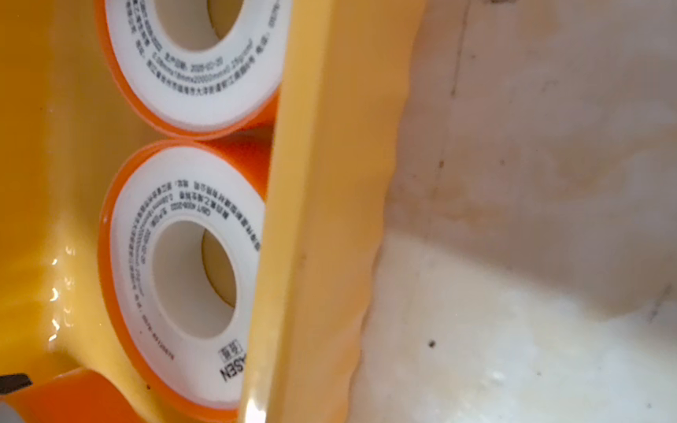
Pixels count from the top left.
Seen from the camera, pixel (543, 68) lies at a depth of 11.7 cm.
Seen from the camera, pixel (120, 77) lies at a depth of 14.1 cm.
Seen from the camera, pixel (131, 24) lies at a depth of 13.7 cm.
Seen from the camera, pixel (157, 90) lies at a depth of 13.5 cm.
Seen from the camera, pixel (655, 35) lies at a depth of 10.8 cm.
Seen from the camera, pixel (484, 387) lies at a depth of 13.3 cm.
